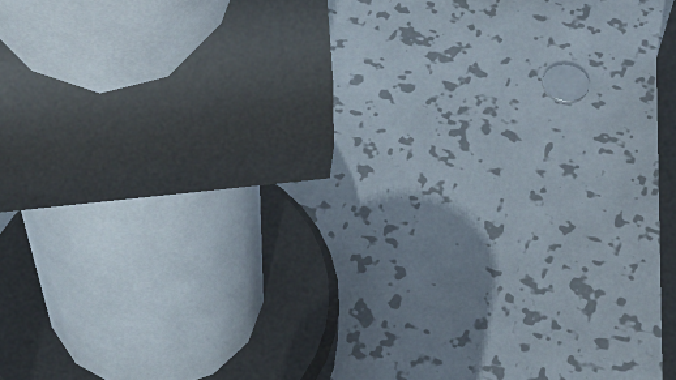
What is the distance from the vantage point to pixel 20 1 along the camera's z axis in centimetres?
37.7

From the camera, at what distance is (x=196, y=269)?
0.51 metres

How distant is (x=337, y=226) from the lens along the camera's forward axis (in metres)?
0.66

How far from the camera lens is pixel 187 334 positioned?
54.6 cm

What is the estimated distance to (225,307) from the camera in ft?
1.80

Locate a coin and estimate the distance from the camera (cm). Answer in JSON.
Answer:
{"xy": [565, 84], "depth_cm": 70.0}

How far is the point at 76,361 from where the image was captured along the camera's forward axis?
0.58m

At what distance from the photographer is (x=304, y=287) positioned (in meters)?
0.60

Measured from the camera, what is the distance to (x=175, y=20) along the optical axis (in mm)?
393
